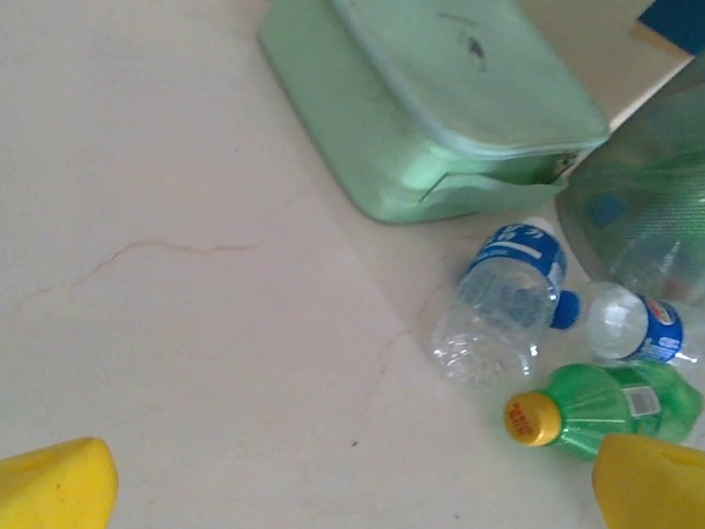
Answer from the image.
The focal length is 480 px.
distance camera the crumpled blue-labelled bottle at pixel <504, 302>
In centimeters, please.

28 centimeters or so.

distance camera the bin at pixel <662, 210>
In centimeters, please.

40 centimeters or so.

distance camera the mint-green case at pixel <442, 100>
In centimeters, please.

30 centimeters or so.

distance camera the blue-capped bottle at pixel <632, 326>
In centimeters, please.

36 centimeters or so.

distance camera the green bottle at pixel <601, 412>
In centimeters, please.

28 centimeters or so.

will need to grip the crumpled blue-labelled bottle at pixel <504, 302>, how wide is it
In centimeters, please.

Maybe 6 centimeters.

